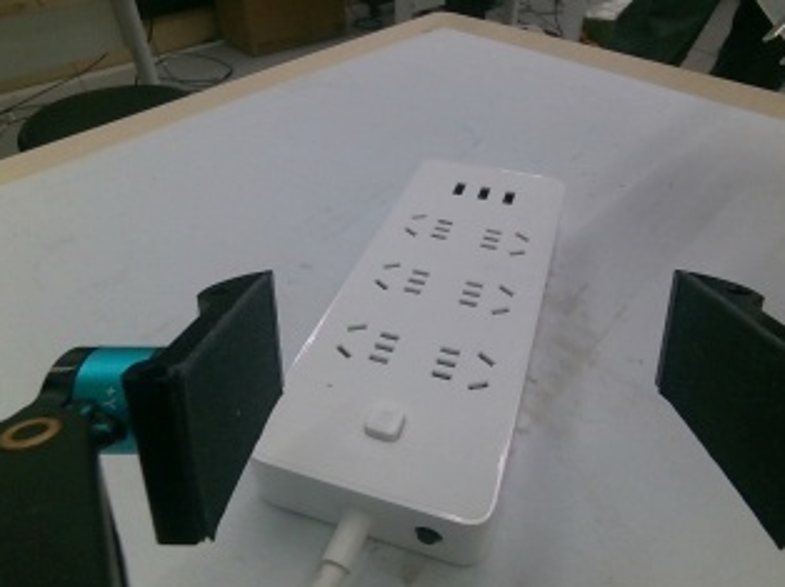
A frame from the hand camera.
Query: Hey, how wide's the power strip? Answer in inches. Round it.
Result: 3 inches
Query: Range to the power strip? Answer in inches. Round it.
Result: 9 inches
